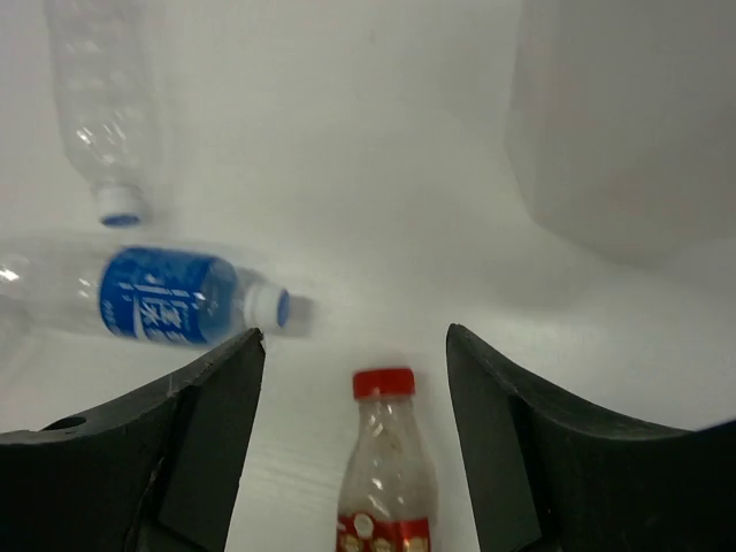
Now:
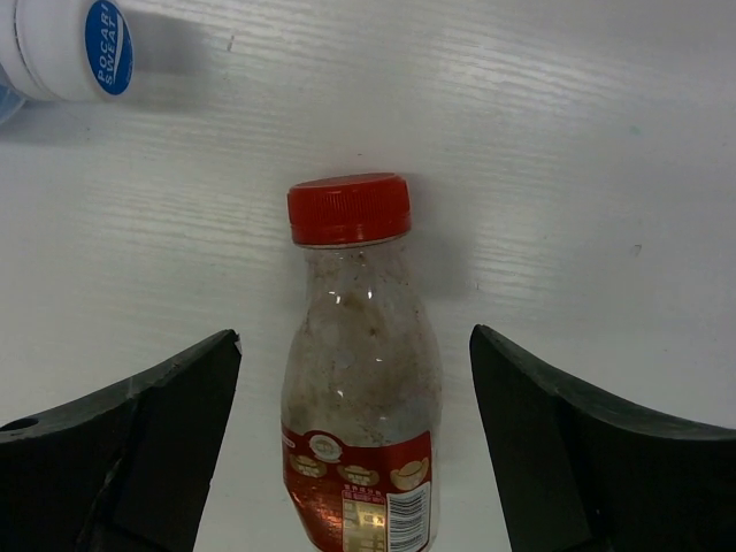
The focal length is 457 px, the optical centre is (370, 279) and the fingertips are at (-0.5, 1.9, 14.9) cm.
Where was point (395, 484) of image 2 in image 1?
out of view
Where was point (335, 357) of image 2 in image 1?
[371, 460]
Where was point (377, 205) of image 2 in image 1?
[396, 377]
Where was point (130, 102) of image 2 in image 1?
[284, 332]
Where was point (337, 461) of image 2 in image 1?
[370, 537]
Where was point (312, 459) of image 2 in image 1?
[355, 537]
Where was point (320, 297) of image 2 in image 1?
[365, 428]
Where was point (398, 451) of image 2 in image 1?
[408, 527]
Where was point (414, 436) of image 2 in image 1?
[418, 518]
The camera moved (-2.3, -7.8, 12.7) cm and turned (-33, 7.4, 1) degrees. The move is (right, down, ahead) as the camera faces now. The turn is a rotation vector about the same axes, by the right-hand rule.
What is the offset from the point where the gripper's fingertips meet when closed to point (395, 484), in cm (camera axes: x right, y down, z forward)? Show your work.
In image 1: out of view, so can't triangulate
Depth by eye: about 15.4 cm
Right of the camera = (x - centre x) * depth / focal length = (395 - 370) * 15.4 / 457 = 0.8 cm
Down from the camera = (y - centre y) * depth / focal length = (484 - 279) * 15.4 / 457 = 6.9 cm
Offset = (right, down, depth) - fingertips = (0.8, 6.9, 15.4) - (-0.5, 1.9, 14.9) = (1.3, 5.0, 0.5) cm
Is that point where the fingertips would close? no
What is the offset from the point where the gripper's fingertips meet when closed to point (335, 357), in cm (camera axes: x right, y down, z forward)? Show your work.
In image 1: (371, 460)
Lens distortion: small
With the camera's turn undone = (371, 460) rotated by (33, -7.4, -1) degrees = (312, 187)
Parallax in y = 187 - 357 = -170 px
Pixels from centre = 187 - 279 = -92 px
Depth = (focal length * move down - pixels from centre * move ahead) / parallax = (457 * (-7.8) - (-92) * 12.7) / (-170) = (-3564.6 - (-1168.4)) / (-170) = -2396.2 / (-170) = 14.1 cm
Right of the camera = (x - centre x) * depth / focal length = (335 - 370) * 14.1 / 457 = -1.1 cm
Down from the camera = (y - centre y) * depth / focal length = (357 - 279) * 14.1 / 457 = 2.4 cm
Offset = (right, down, depth) - fingertips = (-1.1, 2.4, 14.1) - (-0.5, 1.9, 14.9) = (-0.6, 0.5, -0.8) cm
Is that point where the fingertips would close? yes
